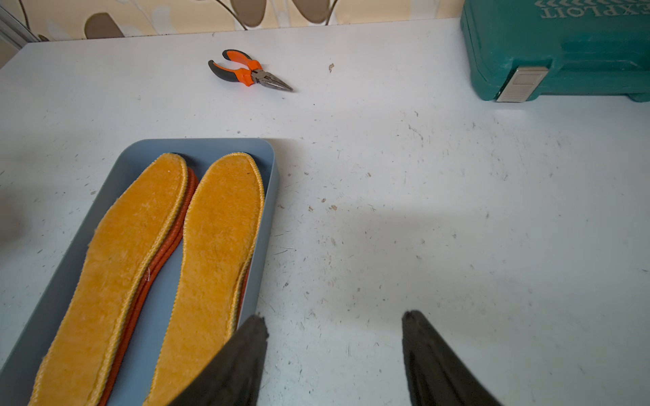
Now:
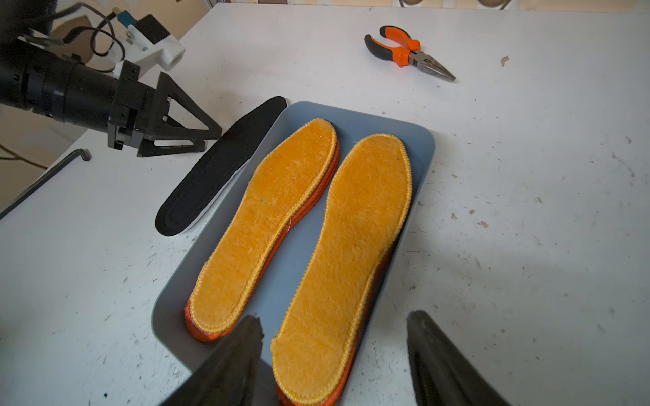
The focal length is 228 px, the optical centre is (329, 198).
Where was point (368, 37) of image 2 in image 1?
[211, 62]
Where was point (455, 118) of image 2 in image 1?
[300, 123]
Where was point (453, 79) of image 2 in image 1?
[292, 90]
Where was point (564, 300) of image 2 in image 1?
[395, 247]
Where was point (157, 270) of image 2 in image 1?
out of view
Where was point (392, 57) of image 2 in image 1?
[237, 78]
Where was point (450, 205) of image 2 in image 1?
[306, 200]
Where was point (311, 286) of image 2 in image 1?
[177, 328]
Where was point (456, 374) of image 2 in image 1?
on the gripper
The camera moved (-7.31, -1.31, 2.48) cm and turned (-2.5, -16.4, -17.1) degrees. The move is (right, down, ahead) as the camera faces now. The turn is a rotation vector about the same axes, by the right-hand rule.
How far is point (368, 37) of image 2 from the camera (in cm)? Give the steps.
Same point in image 1: (211, 62)
Lens distortion: small, but non-square pixels can throw off triangulation
Depth by eye ≈ 35.5 cm
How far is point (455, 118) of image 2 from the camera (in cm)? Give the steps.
Same point in image 1: (300, 123)
Lens distortion: small
With the camera's turn undone = (300, 123) rotated by (2.5, 16.4, 17.1) degrees = (391, 115)
Disparity in x = 391 − 455 = -64 px
Pixels from centre = 391 − 329 = 62 px
Depth = (focal length × move right − pixels from centre × move ahead) / disparity = (228 × (-7.31) − 62 × 2.48) / (-64) = (-1666.68 − 153.76) / (-64) = -1820.44 / (-64) = 28.4 cm
